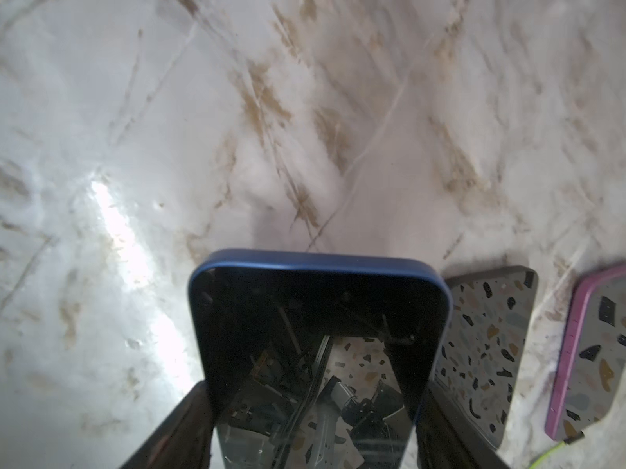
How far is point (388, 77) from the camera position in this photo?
0.12 m

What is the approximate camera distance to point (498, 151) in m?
0.14

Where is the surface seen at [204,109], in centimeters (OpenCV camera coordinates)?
(-4.1, -4.4, 10.2)

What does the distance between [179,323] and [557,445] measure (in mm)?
341

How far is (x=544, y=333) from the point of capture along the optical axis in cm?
19.1

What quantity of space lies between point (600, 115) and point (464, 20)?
0.369 feet

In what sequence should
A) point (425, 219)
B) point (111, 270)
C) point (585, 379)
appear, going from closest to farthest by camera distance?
1. point (111, 270)
2. point (425, 219)
3. point (585, 379)

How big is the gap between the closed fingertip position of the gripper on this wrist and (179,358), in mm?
68

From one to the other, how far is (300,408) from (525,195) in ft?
0.55

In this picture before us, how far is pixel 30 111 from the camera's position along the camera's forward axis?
0.295ft

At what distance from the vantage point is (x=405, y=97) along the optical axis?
0.12m

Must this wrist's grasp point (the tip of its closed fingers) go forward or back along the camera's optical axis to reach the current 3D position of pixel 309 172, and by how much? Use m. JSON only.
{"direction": "forward", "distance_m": 0.025}

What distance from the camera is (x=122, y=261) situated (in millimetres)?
106

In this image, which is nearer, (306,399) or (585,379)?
(306,399)

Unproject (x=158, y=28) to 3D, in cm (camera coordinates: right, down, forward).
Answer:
(-5.3, -6.6, 9.4)

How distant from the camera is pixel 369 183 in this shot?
127mm

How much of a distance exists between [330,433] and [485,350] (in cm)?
14.6

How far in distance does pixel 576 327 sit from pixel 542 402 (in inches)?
2.81

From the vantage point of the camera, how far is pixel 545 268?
175 mm

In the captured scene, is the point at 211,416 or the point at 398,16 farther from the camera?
the point at 398,16

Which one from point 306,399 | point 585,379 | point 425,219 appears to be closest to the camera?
point 306,399

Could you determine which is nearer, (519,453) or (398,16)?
(398,16)

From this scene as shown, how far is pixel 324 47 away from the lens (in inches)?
4.31

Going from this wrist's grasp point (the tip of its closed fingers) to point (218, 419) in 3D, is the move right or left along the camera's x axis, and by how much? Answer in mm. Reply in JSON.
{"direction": "left", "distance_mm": 33}

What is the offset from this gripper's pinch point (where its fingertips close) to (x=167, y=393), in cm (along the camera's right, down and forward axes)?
(-7.0, 1.6, 2.9)

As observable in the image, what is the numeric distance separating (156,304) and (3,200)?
0.195 ft

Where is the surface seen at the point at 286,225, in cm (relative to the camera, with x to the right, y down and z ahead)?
(-1.2, -0.4, 12.0)
